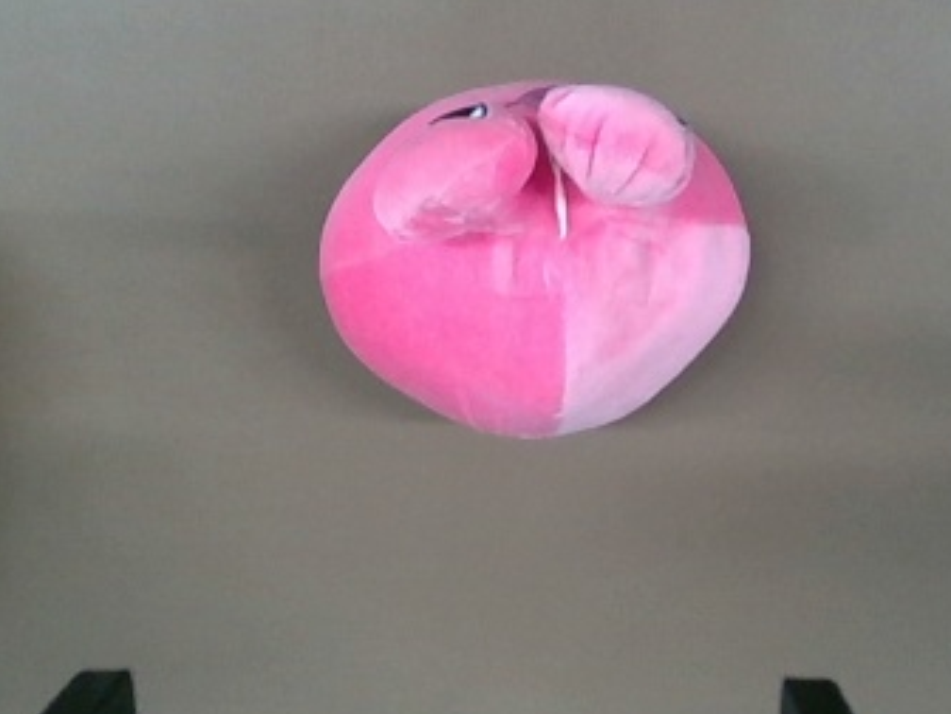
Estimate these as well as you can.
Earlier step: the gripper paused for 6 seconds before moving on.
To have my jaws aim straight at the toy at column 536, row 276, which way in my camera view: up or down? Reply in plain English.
In the wrist camera image, pointing straight at the toy at column 536, row 276 requires the gripper to move up.
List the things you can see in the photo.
A pink plush toy, two dark gripper tips, a plain surface
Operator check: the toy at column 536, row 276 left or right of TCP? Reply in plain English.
Relative to the gripper, the toy at column 536, row 276 is on the right.
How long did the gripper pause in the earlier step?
6 seconds
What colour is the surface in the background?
The surface is a greyish brown.
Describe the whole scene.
A round pink plush toy rests on a plain grey-brown surface, with its two rounded limbs and part of an eye showing. The dark tips of a gripper are visible at the bottom left and bottom right, and the gripper isn't holding anything.
